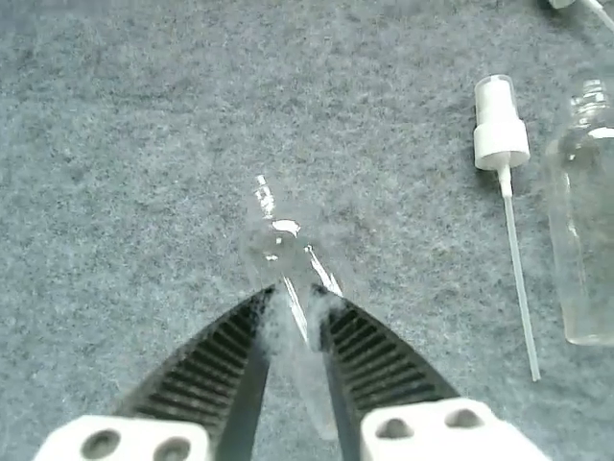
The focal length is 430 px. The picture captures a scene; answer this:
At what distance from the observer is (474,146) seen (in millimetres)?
213

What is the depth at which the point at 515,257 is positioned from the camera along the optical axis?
7.60 inches

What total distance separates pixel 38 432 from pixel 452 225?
0.222 m

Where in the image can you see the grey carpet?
(145,145)

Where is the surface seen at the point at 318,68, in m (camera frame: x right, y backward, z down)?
(0.006, -0.233, -0.086)

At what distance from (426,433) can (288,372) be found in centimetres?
13.3

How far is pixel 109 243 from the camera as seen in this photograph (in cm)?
22.5

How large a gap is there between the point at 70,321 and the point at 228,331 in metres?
0.147

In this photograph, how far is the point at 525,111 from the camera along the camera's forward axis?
21.4cm

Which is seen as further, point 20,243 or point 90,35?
point 90,35

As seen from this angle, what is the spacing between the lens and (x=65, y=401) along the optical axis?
0.209 meters

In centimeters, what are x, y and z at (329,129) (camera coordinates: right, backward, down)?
(1.2, -22.4, -5.2)

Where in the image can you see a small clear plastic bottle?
[279,244]

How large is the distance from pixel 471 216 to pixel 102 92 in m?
0.211

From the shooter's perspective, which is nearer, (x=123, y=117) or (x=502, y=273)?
(x=502, y=273)

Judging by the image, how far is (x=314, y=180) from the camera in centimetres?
21.9

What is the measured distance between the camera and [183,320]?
21.1cm

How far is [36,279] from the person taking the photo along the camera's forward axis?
8.86 inches

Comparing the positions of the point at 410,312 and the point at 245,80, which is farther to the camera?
the point at 245,80
